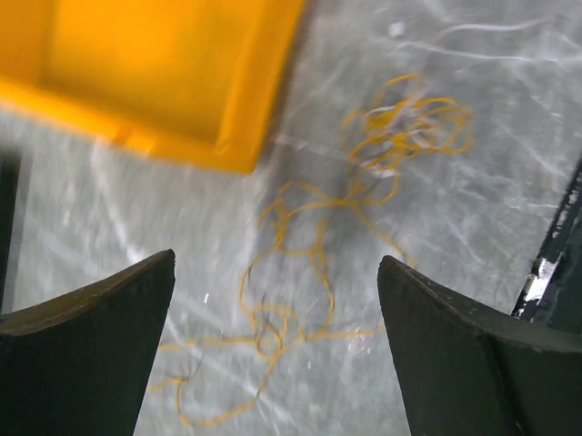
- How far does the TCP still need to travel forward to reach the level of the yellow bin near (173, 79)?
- About 14.1 centimeters along the axis.
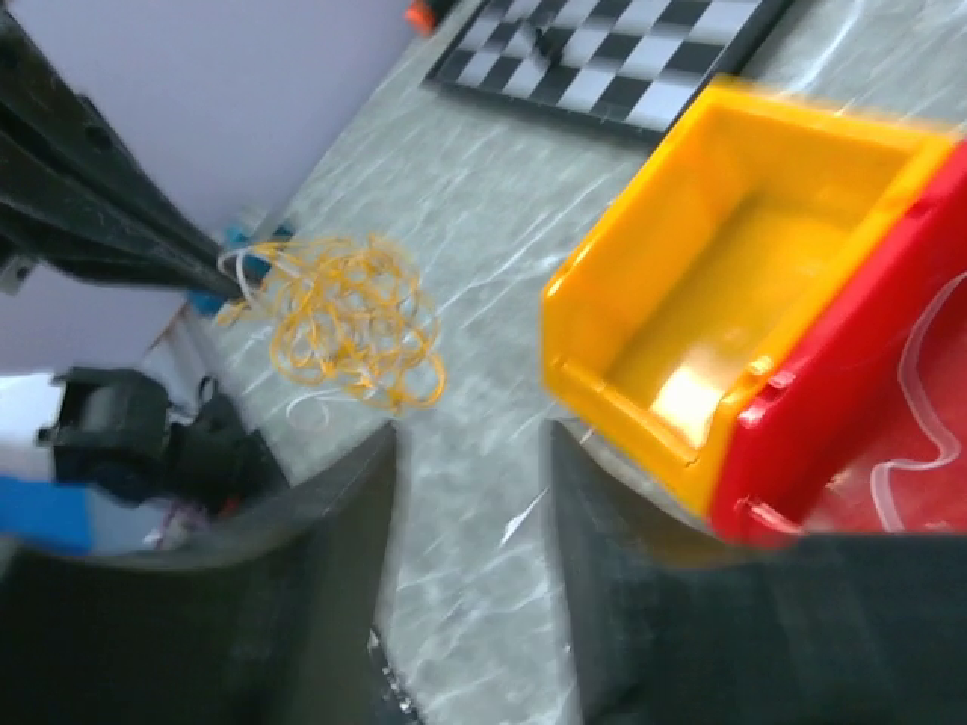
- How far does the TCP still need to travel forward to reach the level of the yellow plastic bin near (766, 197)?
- About 20.9 centimeters along the axis.
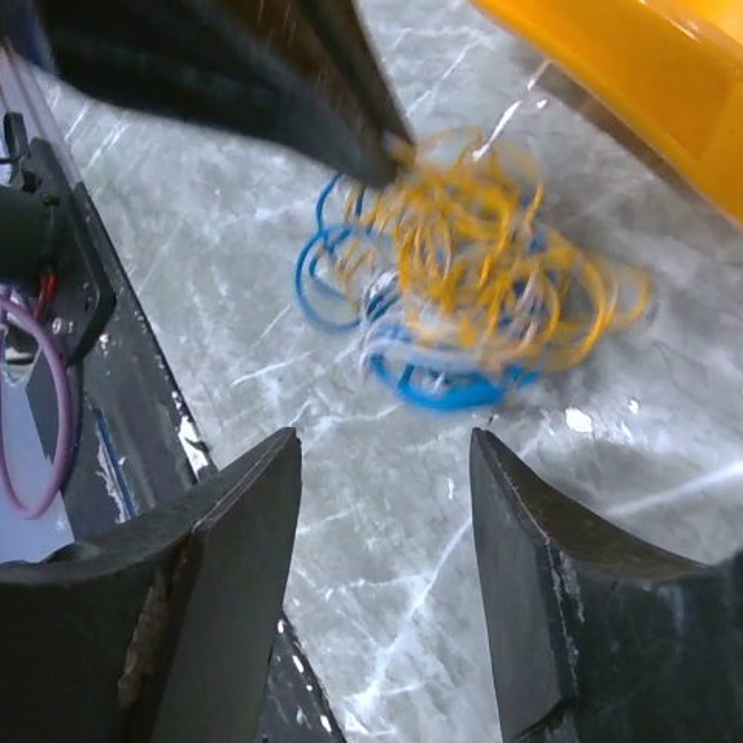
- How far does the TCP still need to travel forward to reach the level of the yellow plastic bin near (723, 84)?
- About 2.8 centimeters along the axis.
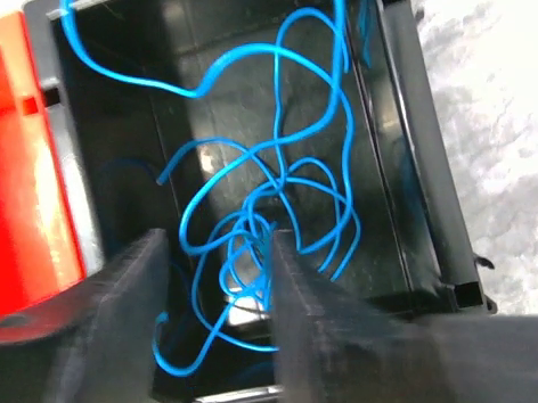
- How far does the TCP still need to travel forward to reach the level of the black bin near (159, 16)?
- About 7.4 centimeters along the axis.
